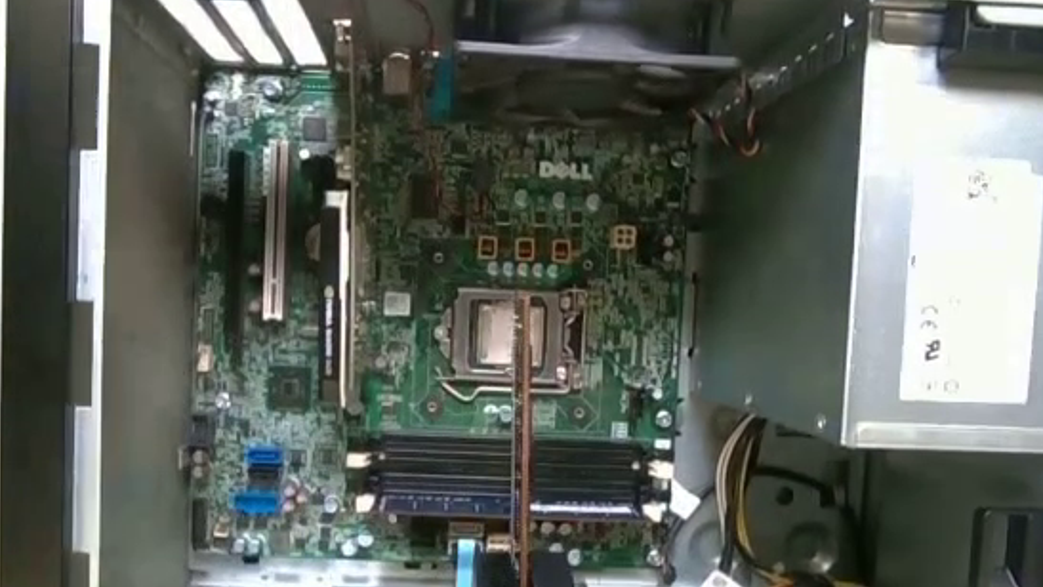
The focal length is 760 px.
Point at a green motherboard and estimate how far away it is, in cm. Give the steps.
Position in the image: (471, 216)
Opposite edges: (198, 310), (680, 332)
Size in the image = sqrt((680 - 198)**2 + (332 - 310)**2) = 483 px
Actual size ~ 24.3 cm
Distance = focal length * actual size / size in the image = 760 * 24.3 / 483 = 38.2 cm
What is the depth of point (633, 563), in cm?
39.1
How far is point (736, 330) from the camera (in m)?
0.34
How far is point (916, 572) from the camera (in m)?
0.34
